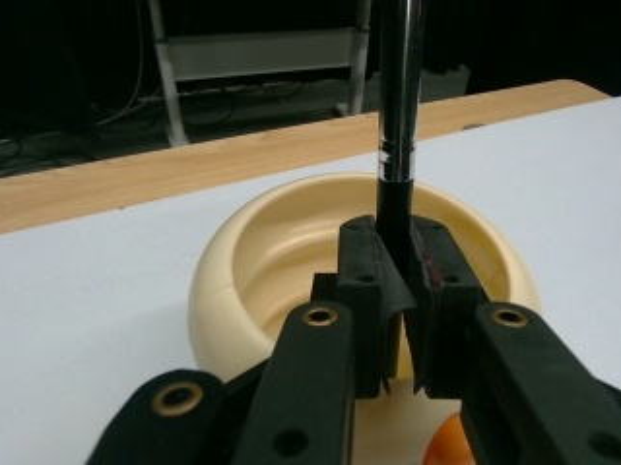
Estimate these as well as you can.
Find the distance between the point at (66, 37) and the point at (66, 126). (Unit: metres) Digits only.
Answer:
0.294
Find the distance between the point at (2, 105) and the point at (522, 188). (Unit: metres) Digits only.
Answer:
1.648
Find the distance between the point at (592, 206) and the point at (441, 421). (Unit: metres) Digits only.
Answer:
0.304
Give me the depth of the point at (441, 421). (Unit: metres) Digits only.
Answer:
0.079
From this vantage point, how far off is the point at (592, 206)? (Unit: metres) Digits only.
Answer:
0.307
